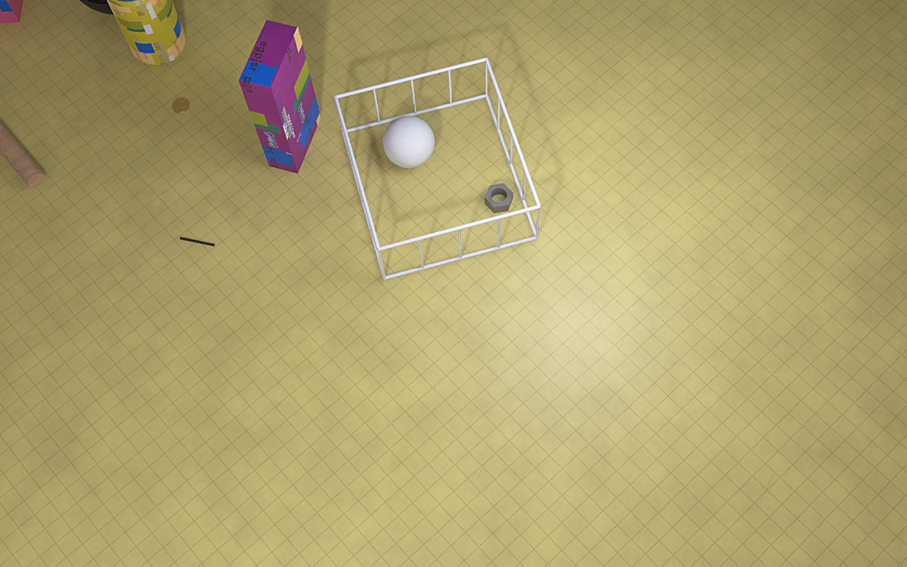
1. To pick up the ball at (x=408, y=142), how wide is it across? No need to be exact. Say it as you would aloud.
Seven centimetres
